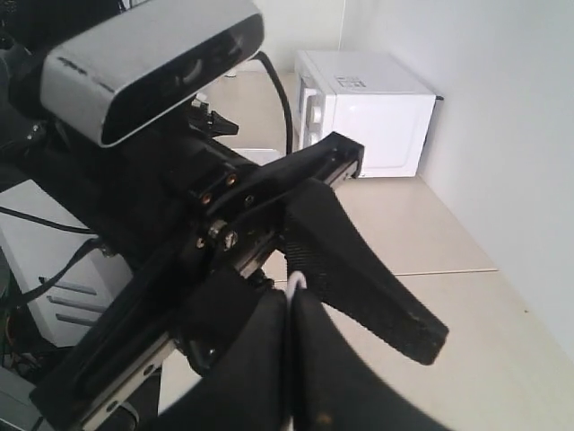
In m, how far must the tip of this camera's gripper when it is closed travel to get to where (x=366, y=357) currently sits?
0.695

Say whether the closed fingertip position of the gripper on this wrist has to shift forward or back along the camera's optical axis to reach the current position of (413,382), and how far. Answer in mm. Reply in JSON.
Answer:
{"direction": "forward", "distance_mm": 603}

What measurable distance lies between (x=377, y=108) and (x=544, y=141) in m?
0.423

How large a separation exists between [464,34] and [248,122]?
0.758m

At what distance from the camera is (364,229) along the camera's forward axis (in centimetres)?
107.0

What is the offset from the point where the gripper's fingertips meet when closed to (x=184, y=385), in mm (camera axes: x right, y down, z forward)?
(-161, 262, 582)

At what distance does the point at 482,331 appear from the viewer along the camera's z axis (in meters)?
0.820

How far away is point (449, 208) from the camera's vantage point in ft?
3.787

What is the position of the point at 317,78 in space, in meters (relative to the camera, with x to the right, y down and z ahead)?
(0.089, -0.328, 1.220)

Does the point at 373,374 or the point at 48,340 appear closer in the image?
the point at 373,374

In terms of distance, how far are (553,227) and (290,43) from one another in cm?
146.3

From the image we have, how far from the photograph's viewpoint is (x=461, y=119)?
3.564 feet

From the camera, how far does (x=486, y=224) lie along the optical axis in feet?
3.293

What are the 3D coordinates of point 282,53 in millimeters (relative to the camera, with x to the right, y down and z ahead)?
(-11, -652, 2002)

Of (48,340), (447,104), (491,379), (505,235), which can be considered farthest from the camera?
(48,340)

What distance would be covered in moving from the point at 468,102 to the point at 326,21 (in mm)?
1069

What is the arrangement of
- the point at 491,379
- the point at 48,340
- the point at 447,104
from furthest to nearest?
the point at 48,340, the point at 447,104, the point at 491,379

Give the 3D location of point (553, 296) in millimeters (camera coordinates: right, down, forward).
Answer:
(489, 180, 814)

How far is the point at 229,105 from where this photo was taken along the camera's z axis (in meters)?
1.686

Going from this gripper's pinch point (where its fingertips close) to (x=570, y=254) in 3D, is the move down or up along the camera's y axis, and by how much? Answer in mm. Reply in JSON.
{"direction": "down", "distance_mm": 64}

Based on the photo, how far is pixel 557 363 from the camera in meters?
0.770

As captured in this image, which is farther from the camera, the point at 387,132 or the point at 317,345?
the point at 387,132

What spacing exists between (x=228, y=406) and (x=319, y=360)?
0.070 feet

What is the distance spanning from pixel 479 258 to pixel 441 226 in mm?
124

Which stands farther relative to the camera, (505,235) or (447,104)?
(447,104)

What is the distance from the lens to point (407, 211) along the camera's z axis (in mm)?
1143

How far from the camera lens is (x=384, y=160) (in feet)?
4.053
